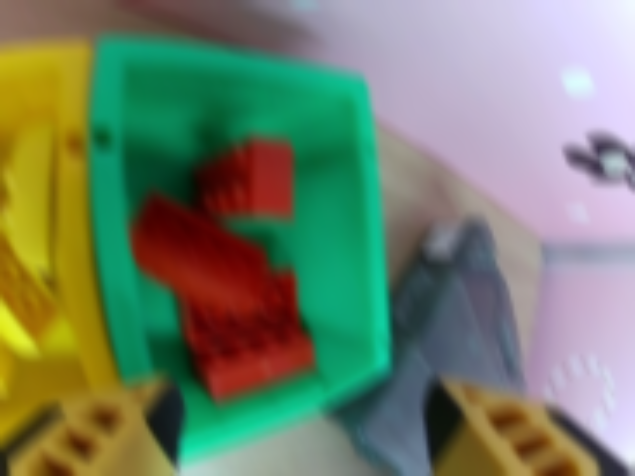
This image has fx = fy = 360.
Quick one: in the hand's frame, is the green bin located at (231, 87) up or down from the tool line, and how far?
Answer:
7.2 cm up
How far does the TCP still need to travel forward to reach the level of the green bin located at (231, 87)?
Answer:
8.0 cm
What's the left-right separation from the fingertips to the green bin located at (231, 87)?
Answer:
2.9 cm to the left
